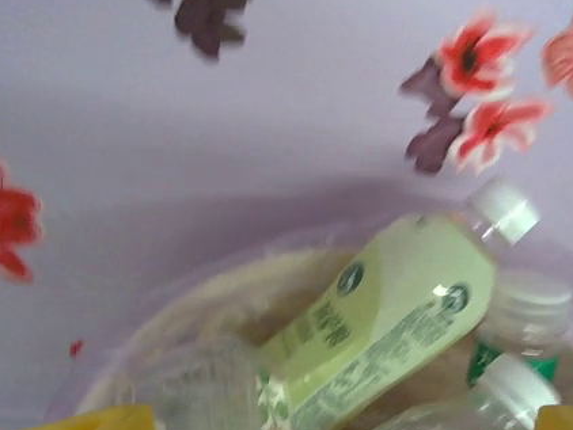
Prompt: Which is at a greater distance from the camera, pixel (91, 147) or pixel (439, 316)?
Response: Pixel (91, 147)

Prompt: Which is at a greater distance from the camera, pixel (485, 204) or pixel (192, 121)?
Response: Pixel (192, 121)

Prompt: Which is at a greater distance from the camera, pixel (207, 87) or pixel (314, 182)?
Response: Pixel (314, 182)

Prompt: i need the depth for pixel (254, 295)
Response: About 28.0 centimetres

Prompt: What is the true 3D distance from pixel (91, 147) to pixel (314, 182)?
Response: About 12.3 centimetres

